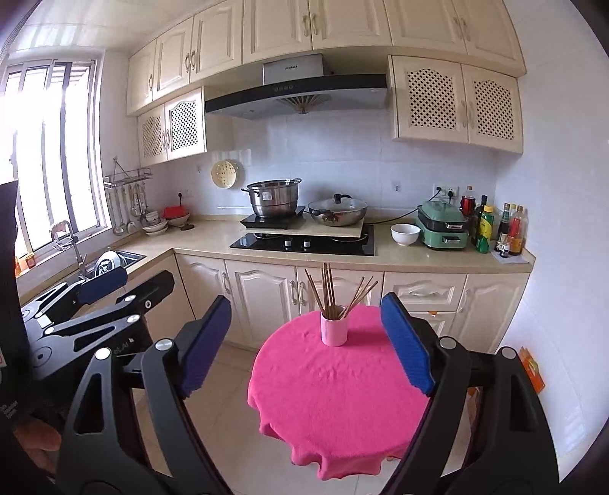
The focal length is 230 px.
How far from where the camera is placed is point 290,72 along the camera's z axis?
0.954 meters

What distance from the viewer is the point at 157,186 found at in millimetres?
1670

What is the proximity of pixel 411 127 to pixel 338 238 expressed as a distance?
0.679m

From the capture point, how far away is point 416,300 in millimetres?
980

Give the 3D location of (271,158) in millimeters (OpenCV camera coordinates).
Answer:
(-241, -516, 1530)

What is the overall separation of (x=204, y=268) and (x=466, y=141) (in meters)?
1.577

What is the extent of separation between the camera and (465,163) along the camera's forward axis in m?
1.191

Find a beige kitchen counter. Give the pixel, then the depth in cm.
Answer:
[213,232], 148.9 cm

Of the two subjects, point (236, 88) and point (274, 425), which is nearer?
point (274, 425)

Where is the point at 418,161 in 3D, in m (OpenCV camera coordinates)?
(0.691, -0.453, 1.282)

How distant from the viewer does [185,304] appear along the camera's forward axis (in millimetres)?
1387

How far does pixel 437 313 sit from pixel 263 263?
899 millimetres

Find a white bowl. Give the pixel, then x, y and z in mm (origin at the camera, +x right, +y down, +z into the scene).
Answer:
(405, 233), at (525, -6, 1163)

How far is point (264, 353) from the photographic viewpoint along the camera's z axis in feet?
2.083

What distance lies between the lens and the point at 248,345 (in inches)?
56.03

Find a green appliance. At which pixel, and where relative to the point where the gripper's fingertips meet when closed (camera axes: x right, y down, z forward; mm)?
(443, 229), offset (641, -63, 833)

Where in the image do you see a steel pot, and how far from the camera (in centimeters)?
(274, 198), 122.2 centimeters

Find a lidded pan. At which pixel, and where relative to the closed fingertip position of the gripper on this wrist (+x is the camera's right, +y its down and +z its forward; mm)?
(338, 213), offset (149, -136, 979)

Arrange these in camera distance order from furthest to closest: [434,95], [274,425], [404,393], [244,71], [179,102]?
[179,102] > [244,71] > [434,95] > [404,393] > [274,425]

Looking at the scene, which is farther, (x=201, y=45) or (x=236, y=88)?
(x=236, y=88)

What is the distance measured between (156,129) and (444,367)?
190.1 centimetres

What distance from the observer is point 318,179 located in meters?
1.499
